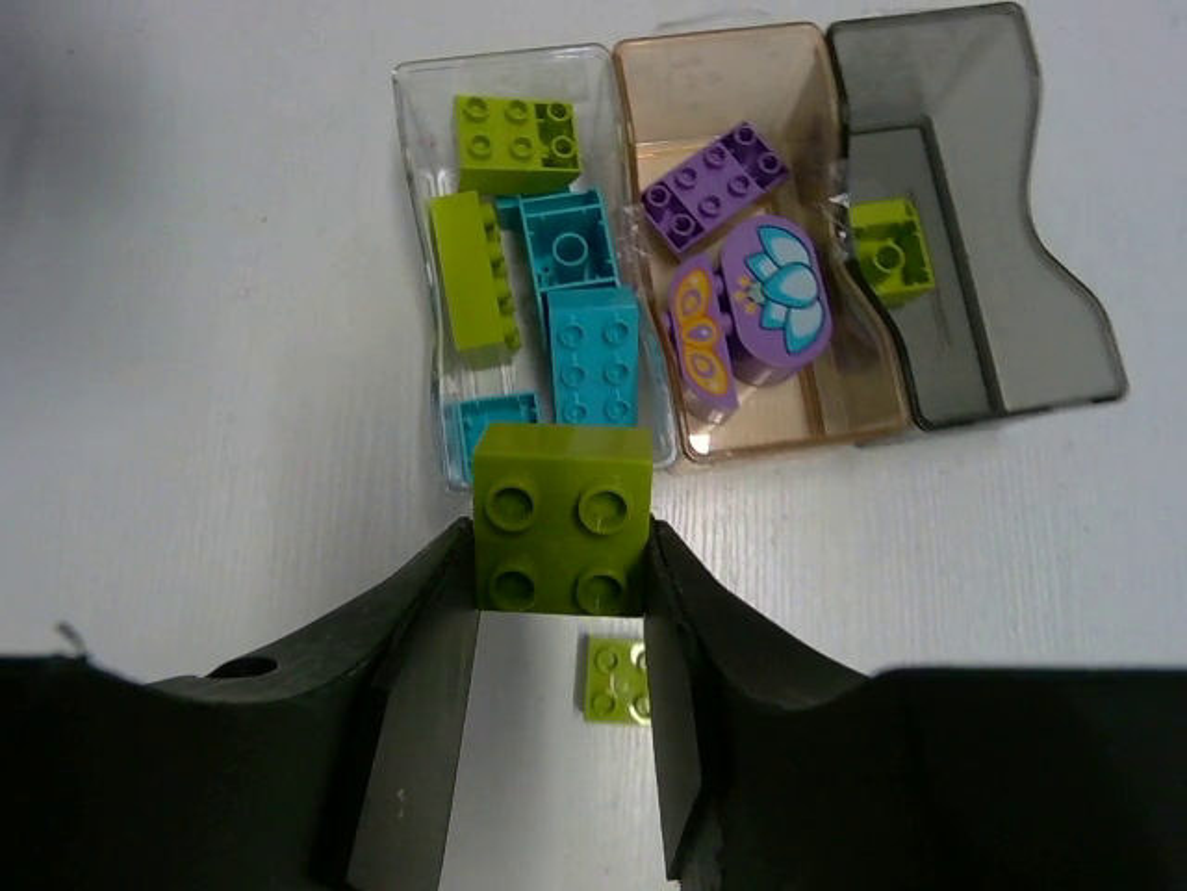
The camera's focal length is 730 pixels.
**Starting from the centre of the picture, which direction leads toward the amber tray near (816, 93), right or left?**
Right

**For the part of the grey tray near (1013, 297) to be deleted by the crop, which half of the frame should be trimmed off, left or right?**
Right

